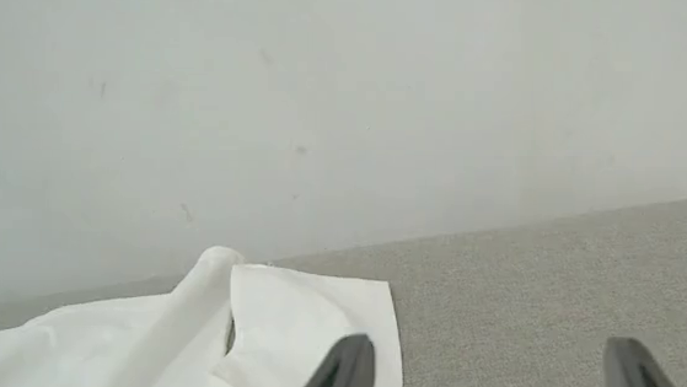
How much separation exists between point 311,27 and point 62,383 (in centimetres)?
34.4

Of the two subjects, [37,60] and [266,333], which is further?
[37,60]

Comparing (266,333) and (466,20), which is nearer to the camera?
(266,333)

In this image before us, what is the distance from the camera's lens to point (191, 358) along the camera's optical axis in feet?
1.301

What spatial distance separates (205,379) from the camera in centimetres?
37.2

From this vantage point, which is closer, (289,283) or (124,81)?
(289,283)

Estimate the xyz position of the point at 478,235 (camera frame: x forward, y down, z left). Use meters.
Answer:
(0.491, 0.033, -0.109)

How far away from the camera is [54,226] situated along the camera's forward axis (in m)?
0.681

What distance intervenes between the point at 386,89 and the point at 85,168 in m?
0.295

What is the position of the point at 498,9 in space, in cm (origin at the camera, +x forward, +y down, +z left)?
(55.7, -16.7, -13.9)

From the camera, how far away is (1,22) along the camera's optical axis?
589 millimetres

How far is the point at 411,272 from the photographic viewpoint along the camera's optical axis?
0.451 m

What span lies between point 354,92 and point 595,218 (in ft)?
0.834

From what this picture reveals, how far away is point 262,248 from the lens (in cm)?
68.3

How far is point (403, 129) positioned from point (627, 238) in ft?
0.828

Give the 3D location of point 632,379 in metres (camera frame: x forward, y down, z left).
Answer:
(0.085, 0.029, -0.044)

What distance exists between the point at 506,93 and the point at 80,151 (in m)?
0.404

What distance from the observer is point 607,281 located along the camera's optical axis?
39.1 cm

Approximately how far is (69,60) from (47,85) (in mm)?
32

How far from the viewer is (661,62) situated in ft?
1.866

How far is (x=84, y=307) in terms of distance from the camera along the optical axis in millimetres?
475
